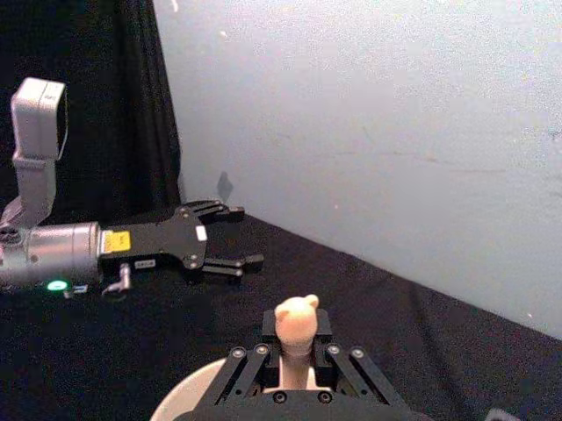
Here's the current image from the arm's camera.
What depth does the camera see the spot at pixel (175, 94) at in centimeters? Return JSON.
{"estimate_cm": 87}
Identify whichever of the spot at pixel (61, 110) and the spot at pixel (479, 19) lies farther from the camera. Return JSON.
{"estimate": "spot at pixel (479, 19)"}
Is the spot at pixel (457, 292) nearer than 20 cm to the camera or not? Return JSON.
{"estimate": false}
depth check: the spot at pixel (378, 202) vs the spot at pixel (148, 258), which is farther
Return JSON.
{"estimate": "spot at pixel (378, 202)"}
The spot at pixel (198, 89): less than 100 cm from camera? Return JSON.
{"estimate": true}
So how far is the spot at pixel (148, 258) from the spot at pixel (457, 292) in centimeters? Return JSON.
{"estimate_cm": 39}
